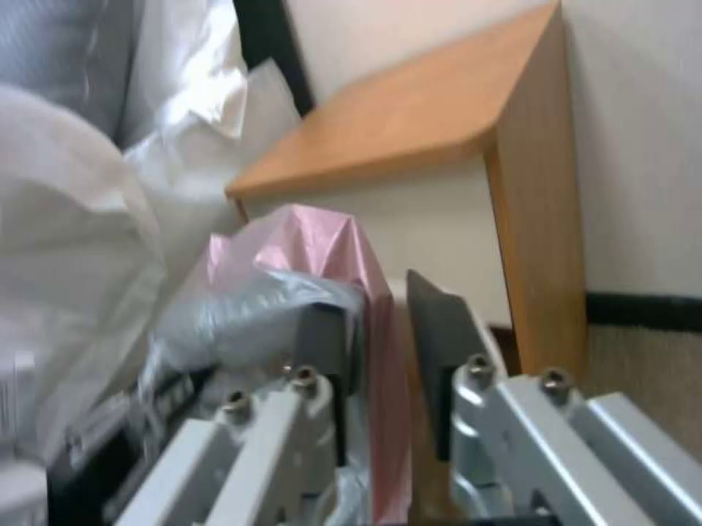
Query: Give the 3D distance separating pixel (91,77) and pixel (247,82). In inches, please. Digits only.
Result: 9.3
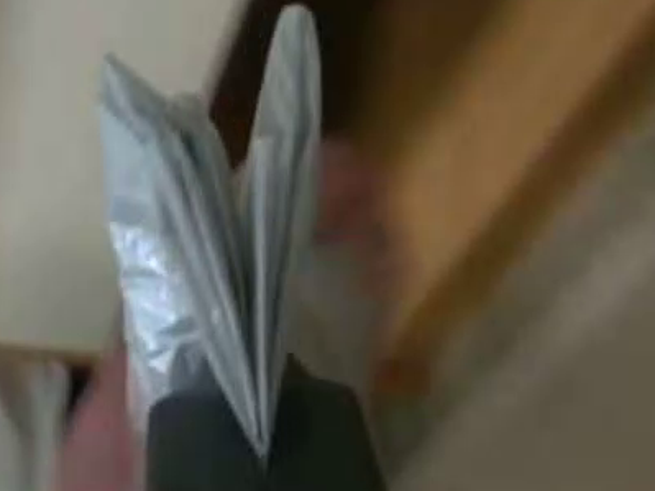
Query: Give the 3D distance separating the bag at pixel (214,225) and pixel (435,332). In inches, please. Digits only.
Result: 21.3
